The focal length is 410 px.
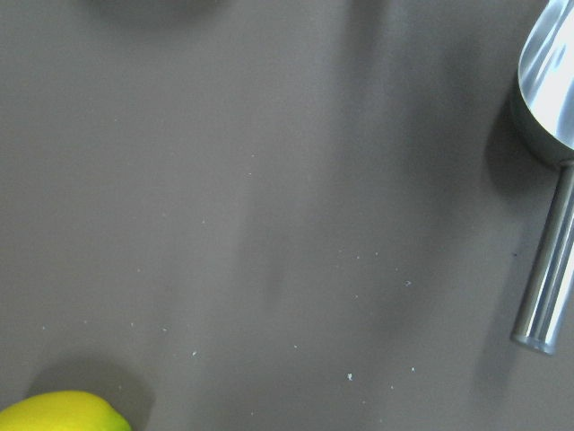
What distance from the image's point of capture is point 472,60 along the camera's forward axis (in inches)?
10.36

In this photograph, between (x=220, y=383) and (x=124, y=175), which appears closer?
(x=220, y=383)

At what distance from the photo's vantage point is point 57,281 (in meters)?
0.282

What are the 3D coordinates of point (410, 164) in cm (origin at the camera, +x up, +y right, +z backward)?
(3.1, 7.7, -26.0)

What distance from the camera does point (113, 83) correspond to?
0.294m

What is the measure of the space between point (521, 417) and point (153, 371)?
221mm

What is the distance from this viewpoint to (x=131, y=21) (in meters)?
0.299

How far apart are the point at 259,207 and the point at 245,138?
0.048 meters

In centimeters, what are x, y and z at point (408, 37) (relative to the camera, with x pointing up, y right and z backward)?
(11.5, 7.9, -27.0)

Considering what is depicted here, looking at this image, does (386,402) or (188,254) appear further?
(188,254)

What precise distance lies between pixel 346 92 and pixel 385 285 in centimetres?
12.6

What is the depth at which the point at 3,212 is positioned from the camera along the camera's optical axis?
0.293 meters

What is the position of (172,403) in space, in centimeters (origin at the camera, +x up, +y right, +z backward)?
(-12.0, -7.3, -26.2)

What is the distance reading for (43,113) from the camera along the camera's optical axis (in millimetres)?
299

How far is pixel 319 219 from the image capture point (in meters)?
0.264

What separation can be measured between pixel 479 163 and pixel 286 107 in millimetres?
127

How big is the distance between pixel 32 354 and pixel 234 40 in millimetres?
253

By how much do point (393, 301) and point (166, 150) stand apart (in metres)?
0.178

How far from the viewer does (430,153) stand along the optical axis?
0.259m

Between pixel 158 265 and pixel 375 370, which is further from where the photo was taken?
pixel 158 265

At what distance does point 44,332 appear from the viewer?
278 millimetres
